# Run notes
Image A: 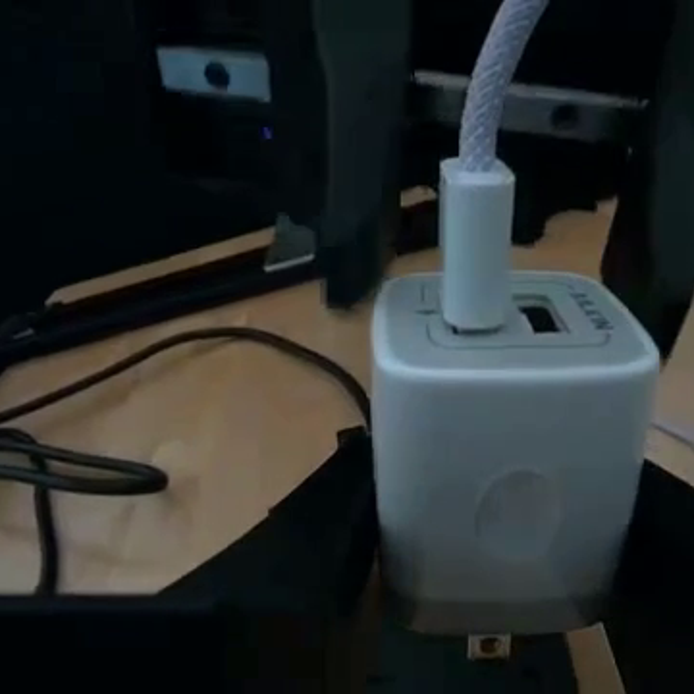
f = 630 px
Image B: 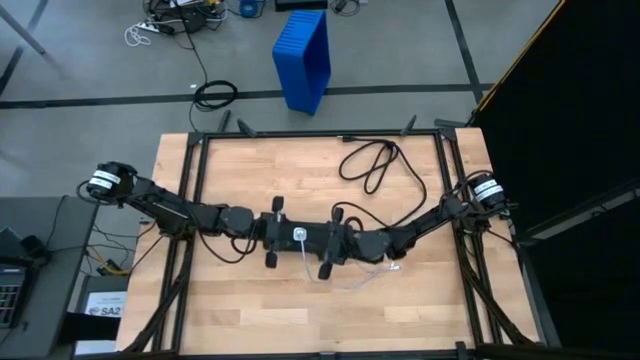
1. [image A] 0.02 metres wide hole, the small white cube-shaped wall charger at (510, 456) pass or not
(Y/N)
N
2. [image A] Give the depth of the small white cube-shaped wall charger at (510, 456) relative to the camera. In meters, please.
0.069 metres
